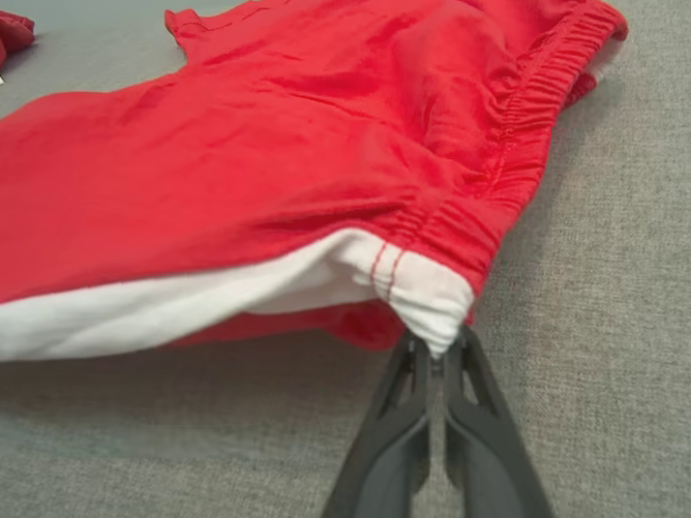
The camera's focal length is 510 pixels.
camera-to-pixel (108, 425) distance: 17.0 cm
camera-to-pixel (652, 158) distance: 17.3 cm
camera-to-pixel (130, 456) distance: 16.0 cm
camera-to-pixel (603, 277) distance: 14.7 cm
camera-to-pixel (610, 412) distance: 12.1 cm
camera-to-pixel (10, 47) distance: 44.2 cm
